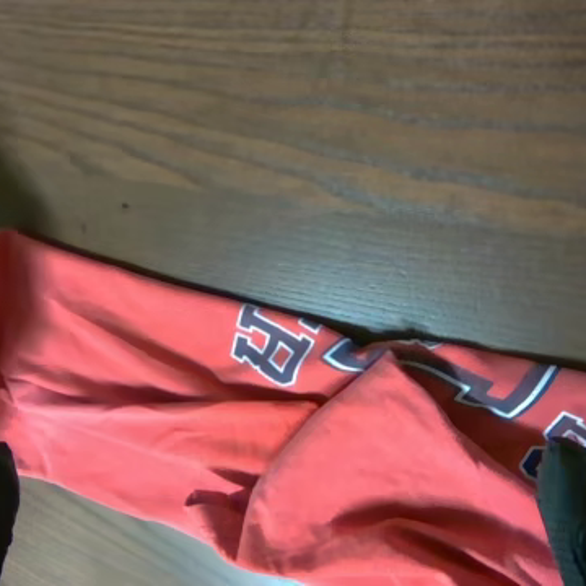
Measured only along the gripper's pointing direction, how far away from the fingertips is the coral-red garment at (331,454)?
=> 0.142 meters.
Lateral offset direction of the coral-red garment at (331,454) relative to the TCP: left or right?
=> Right.
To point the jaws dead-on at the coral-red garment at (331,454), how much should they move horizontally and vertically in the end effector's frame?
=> Right by 0.029 meters, then down by 0.119 meters.
